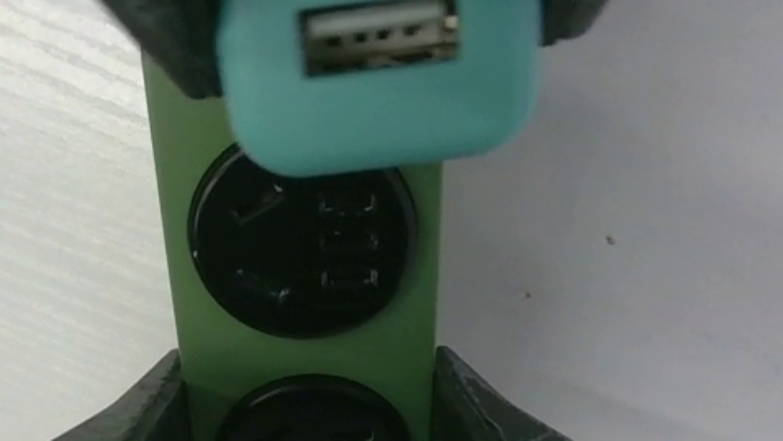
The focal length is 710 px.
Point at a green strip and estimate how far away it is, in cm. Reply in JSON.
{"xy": [377, 356], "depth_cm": 12.1}
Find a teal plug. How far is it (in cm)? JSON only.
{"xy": [377, 33], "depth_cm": 5.6}
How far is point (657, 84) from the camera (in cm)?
13.7
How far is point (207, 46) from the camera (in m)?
0.057
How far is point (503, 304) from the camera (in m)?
0.157
